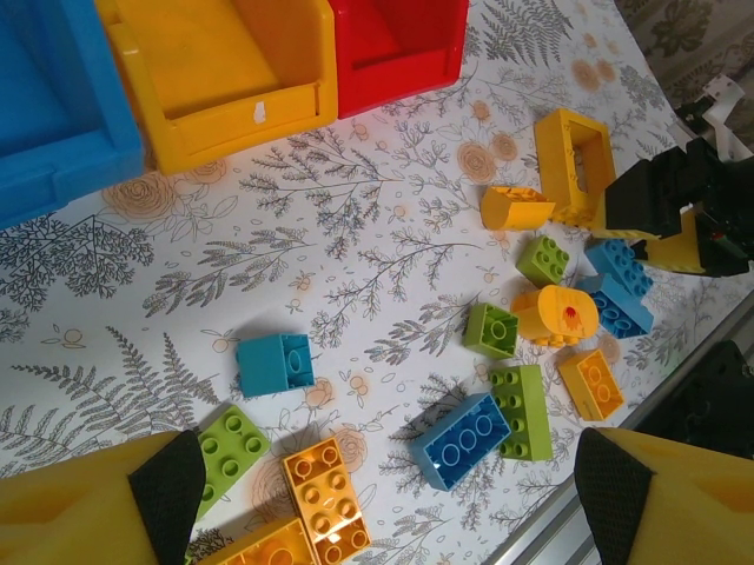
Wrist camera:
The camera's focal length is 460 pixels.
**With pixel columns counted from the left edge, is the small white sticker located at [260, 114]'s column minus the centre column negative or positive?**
negative

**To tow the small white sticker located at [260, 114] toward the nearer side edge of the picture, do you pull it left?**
yes

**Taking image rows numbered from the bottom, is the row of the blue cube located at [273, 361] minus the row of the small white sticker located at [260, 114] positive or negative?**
negative

